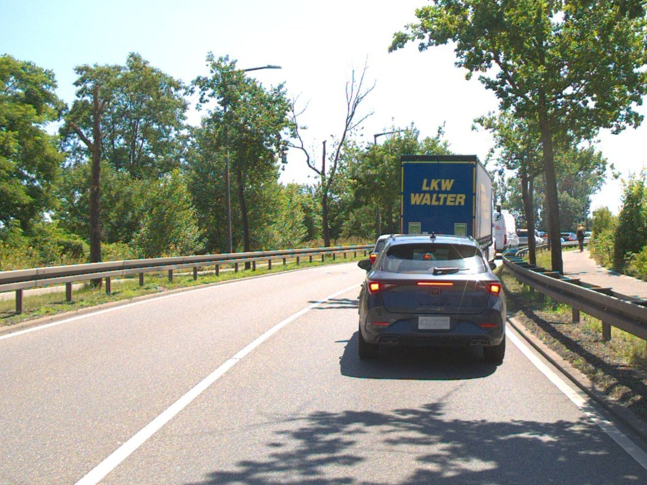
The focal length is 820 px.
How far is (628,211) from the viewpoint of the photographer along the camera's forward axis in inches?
1065

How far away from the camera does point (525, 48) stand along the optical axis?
17763 mm

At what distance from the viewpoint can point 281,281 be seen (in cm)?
2523

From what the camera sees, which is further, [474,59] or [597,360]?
[474,59]

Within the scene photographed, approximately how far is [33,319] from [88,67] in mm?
46856

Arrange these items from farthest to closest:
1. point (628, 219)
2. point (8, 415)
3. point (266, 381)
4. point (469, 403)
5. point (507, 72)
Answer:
point (628, 219) → point (507, 72) → point (266, 381) → point (469, 403) → point (8, 415)

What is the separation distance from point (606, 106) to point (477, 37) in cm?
365

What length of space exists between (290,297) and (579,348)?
10297 mm

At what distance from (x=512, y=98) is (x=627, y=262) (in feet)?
29.1

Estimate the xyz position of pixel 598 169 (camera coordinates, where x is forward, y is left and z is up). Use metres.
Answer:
(29.89, -10.17, 2.58)

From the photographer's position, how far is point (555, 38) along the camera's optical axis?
16.7 metres

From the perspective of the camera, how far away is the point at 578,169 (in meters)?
27.5

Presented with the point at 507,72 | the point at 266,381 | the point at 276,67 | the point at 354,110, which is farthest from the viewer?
the point at 354,110

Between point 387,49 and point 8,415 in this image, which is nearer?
point 8,415

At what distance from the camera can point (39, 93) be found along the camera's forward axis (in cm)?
3879

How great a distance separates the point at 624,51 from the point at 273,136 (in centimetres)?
1688

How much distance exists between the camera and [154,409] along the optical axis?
23.9 ft

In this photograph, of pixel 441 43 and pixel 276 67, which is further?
pixel 276 67

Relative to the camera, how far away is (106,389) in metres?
7.76

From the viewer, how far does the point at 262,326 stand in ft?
43.3

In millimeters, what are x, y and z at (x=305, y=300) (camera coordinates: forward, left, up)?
(18486, 394, -1223)

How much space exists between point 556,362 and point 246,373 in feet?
11.7

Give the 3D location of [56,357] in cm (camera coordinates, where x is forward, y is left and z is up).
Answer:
(1008, 317, -130)
